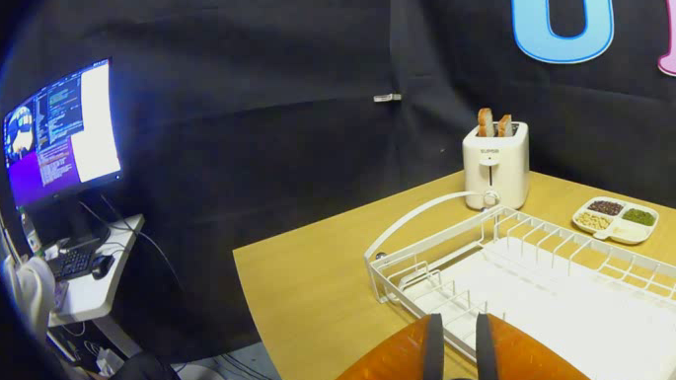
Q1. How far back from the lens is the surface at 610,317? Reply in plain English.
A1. 24.9 cm from the camera.

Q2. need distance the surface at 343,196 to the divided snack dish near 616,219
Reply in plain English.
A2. Looks like 82.2 cm.

